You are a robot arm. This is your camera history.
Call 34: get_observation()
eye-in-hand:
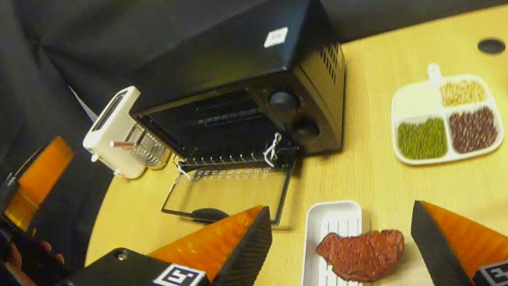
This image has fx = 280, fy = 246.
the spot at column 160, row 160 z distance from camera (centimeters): 67.1
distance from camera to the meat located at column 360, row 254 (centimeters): 24.3
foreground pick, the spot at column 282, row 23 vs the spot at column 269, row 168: spot at column 282, row 23
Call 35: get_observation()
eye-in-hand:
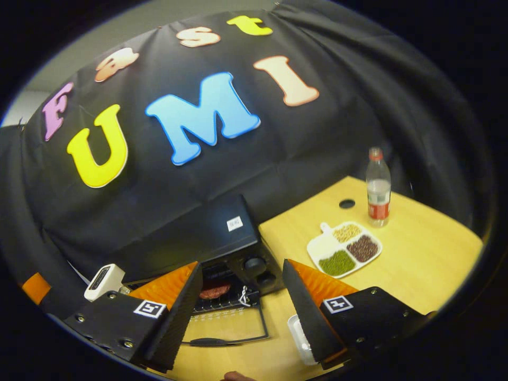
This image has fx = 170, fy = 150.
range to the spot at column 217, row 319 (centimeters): 26.9
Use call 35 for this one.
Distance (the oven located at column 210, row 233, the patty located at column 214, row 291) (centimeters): 17.0
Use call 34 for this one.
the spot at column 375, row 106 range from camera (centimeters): 42.2
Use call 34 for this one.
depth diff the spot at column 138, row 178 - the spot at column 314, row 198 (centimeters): 33.5
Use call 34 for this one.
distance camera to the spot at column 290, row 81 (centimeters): 30.6
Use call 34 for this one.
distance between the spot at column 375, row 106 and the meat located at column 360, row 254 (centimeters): 28.6
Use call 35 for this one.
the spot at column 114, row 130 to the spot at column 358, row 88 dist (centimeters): 107.7
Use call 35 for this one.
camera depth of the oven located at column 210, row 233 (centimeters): 31.7
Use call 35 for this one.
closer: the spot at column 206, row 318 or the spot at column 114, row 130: spot at column 206, row 318
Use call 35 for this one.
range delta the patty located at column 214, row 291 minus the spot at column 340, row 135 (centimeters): -27.9
